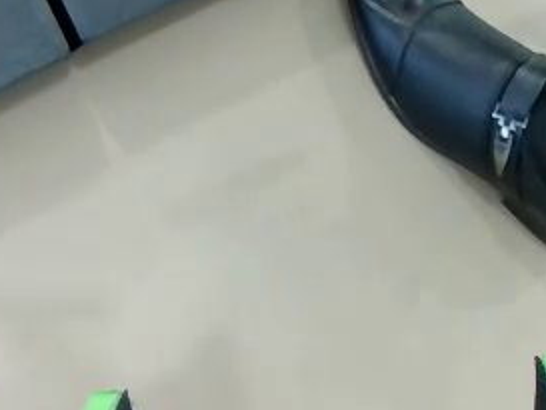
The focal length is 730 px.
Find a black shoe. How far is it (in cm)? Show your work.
Location: (487, 103)
Edge pixels: (447, 155), (533, 52)
Apparent size = √((533 - 447)² + (155 - 52)²) = 134 px
Physical size ≈ 9.3 cm
Distance = focal length · physical size / apparent size = 730 · 9.3 / 134 = 50.7 cm
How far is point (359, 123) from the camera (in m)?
0.51
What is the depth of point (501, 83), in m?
0.46
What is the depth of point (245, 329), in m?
0.46
